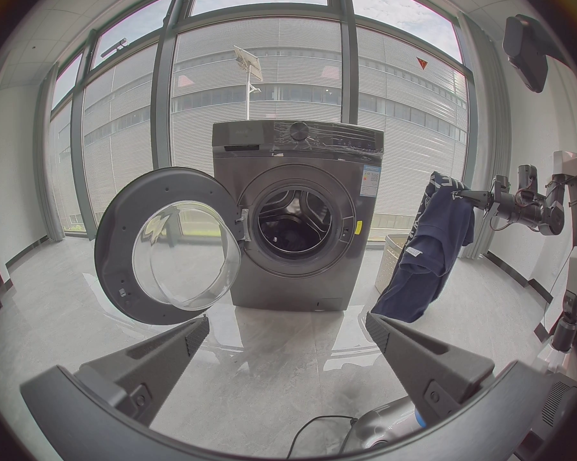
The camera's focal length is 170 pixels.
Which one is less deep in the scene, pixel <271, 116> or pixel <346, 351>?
pixel <346, 351>
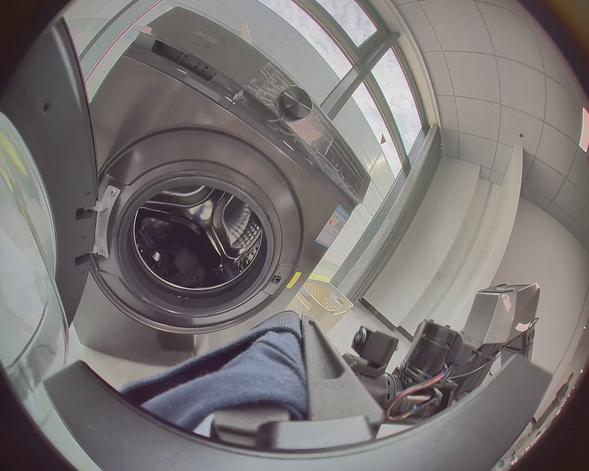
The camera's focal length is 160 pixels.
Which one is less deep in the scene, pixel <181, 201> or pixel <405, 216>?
pixel <181, 201>
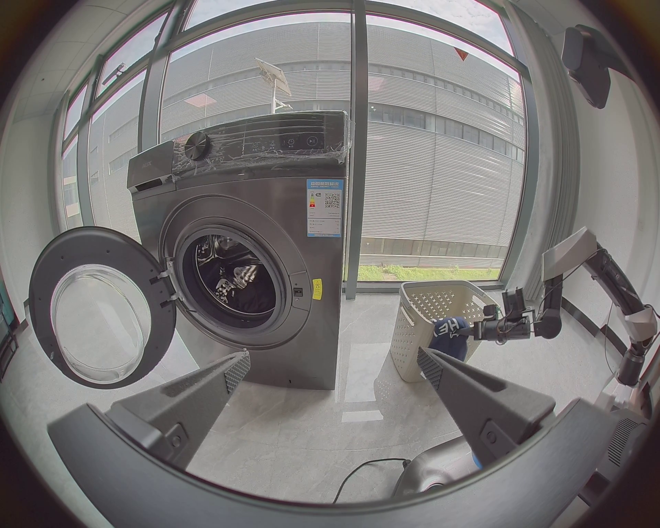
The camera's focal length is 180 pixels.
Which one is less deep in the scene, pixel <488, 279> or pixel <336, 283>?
pixel <336, 283>
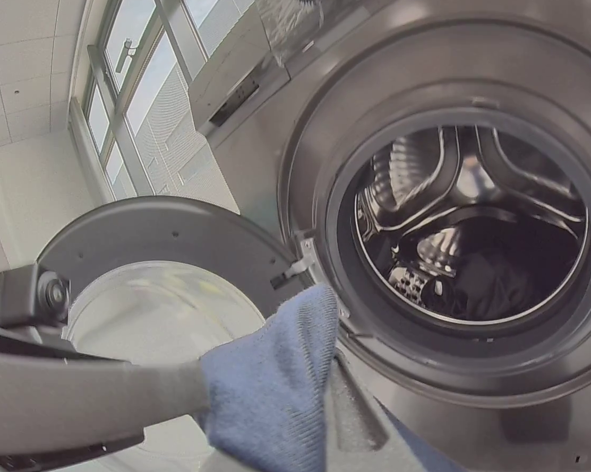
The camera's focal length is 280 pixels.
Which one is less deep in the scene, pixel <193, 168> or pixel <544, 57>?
pixel <544, 57>
